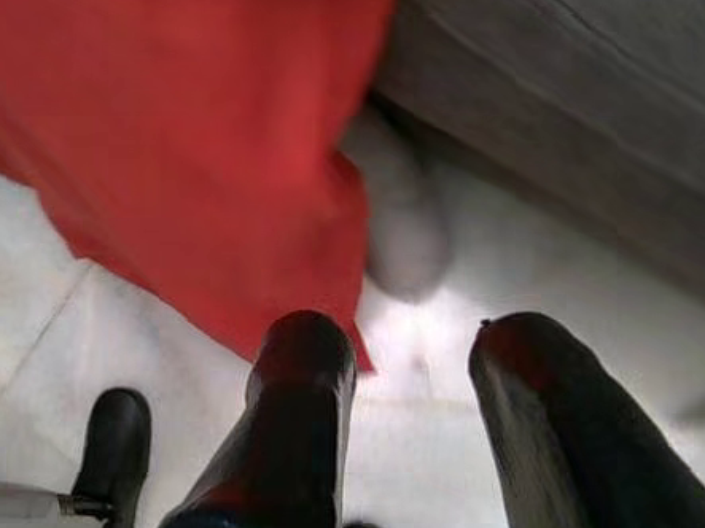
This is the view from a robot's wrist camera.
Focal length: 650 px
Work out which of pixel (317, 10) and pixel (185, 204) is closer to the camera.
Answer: pixel (317, 10)
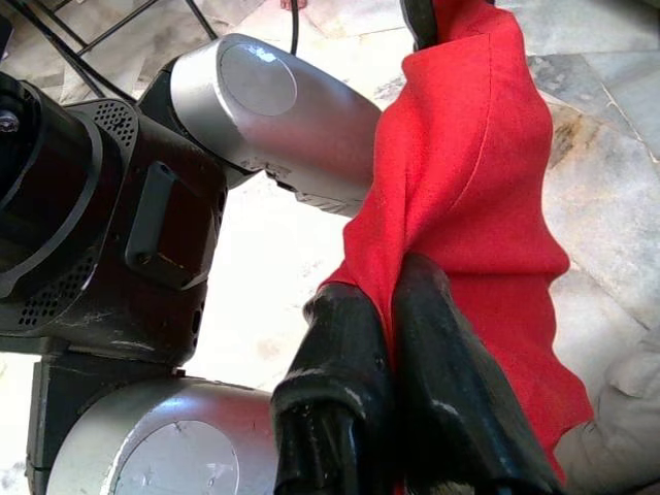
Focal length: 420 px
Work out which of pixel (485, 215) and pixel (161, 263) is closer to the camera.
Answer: pixel (485, 215)
